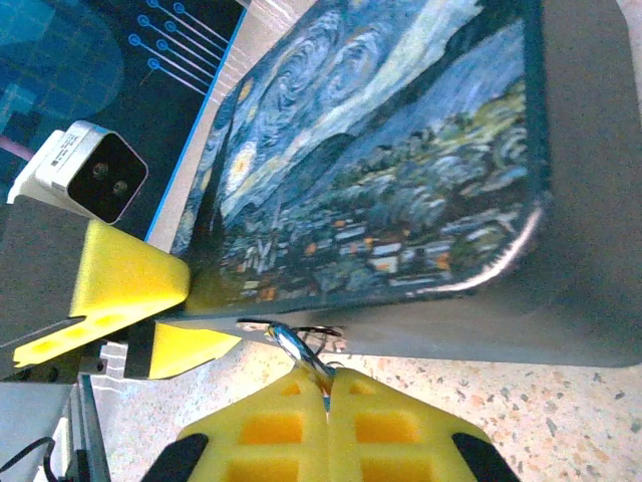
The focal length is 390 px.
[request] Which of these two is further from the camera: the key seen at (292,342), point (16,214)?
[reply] point (16,214)
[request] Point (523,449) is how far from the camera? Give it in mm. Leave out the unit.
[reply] 111
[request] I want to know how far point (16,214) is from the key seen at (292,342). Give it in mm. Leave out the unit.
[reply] 112
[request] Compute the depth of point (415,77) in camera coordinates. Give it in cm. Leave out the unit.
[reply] 8.6
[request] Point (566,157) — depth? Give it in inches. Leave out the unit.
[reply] 2.4
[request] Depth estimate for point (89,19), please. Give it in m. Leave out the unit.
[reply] 0.613
